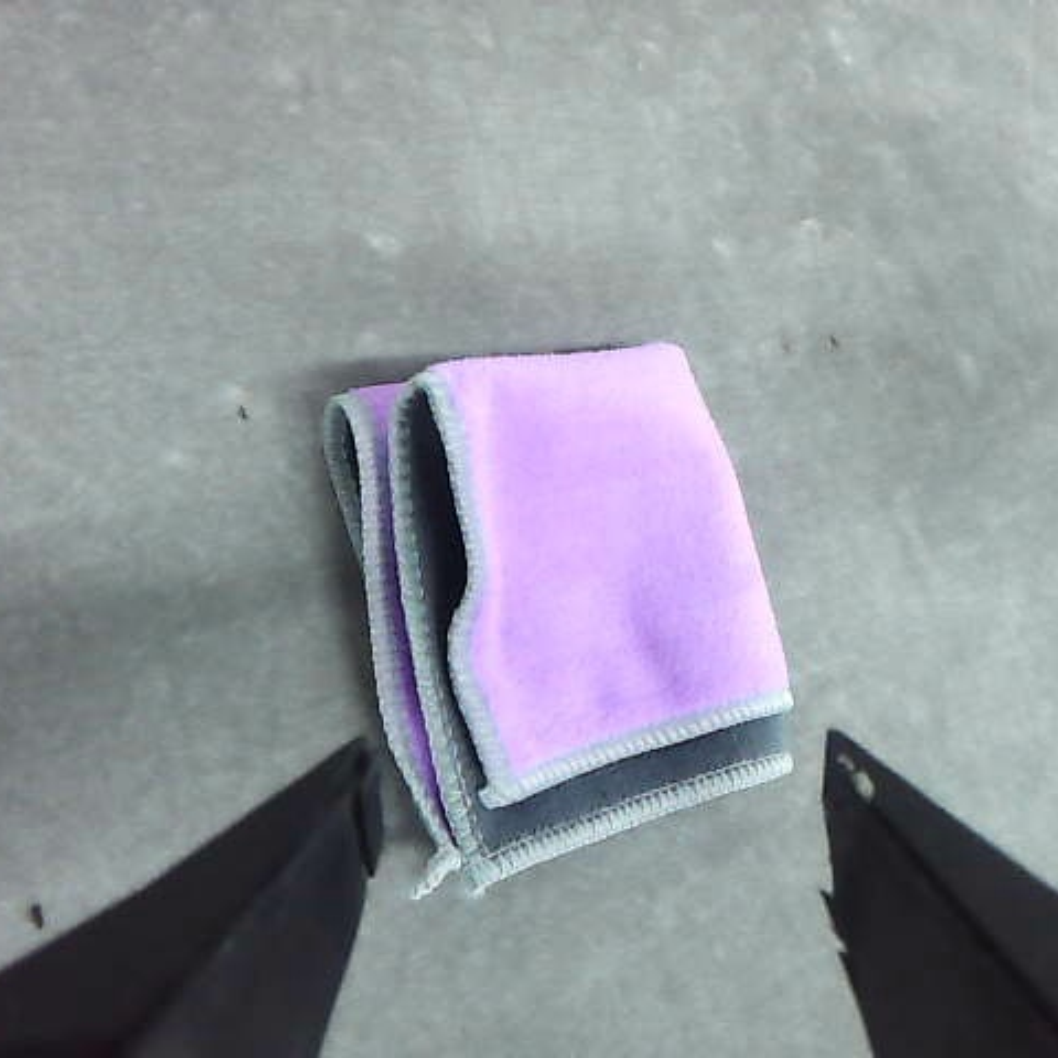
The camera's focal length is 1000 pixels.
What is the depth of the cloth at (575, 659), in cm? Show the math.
True span ≈ 12.5 cm
Endpoints: (500, 358), (618, 830)
Apparent span = sqrt((618 - 500)^2 + (830 - 358)^2) = 487 px
Depth = focal length * true span / apparent span = 1000 * 12.5 / 487 = 25.7 cm
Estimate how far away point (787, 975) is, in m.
0.295
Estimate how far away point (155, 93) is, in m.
0.276
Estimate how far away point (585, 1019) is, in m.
0.263
